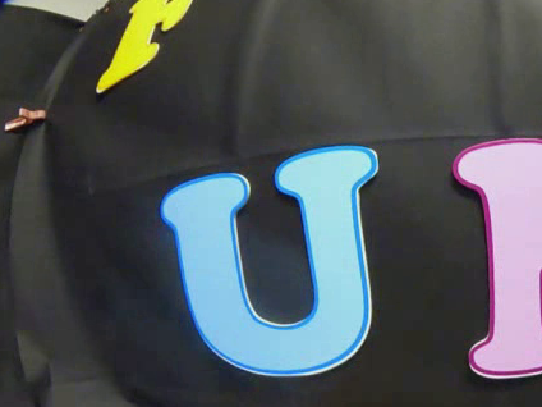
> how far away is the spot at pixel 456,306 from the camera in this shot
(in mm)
385 millimetres
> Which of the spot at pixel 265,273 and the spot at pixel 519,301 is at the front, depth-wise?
the spot at pixel 519,301
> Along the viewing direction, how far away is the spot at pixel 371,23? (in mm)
490 millimetres
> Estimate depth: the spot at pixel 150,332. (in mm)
618 millimetres
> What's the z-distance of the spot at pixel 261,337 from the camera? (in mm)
501 millimetres
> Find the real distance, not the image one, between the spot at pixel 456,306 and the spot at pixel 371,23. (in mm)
425 millimetres
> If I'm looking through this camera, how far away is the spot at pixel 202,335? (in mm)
550 millimetres
